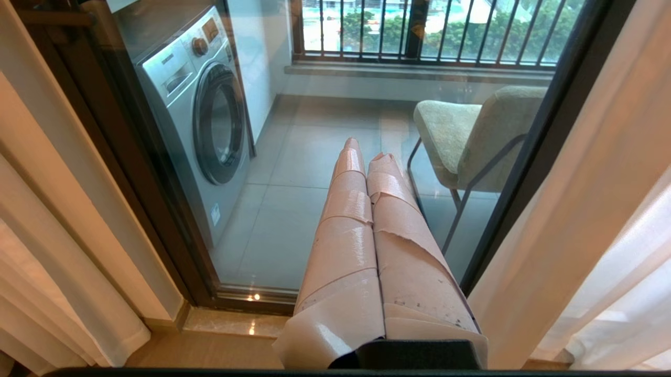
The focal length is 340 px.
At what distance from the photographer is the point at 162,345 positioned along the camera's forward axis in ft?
4.31

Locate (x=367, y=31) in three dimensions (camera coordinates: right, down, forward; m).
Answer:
(0.059, -0.310, 0.638)

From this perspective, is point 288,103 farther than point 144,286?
No

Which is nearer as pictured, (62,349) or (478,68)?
(478,68)

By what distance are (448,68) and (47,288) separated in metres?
1.12

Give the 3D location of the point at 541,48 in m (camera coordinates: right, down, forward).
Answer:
(0.375, -0.269, 0.611)

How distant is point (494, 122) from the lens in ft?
2.40

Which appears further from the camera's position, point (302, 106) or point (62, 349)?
point (62, 349)

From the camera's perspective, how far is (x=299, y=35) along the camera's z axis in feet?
2.17

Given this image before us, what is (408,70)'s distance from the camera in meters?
0.68

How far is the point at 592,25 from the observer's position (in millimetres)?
559

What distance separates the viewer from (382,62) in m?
0.68

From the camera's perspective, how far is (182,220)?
1.04 m

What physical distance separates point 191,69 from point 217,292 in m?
0.93

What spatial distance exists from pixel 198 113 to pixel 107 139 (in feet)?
0.73

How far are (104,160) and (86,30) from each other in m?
0.32

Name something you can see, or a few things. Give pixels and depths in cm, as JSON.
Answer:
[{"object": "chair", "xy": [472, 135], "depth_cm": 76.4}]

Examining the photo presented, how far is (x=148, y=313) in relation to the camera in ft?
4.06
